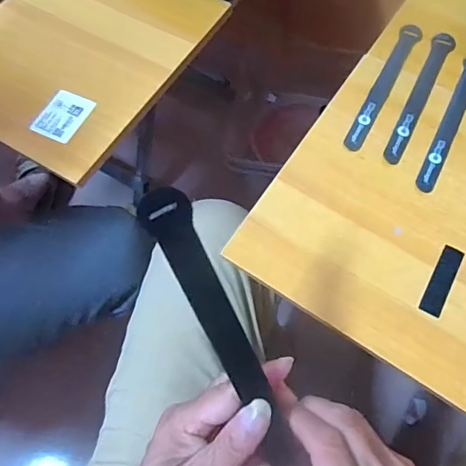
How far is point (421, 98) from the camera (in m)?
0.501
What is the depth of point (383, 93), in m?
0.511
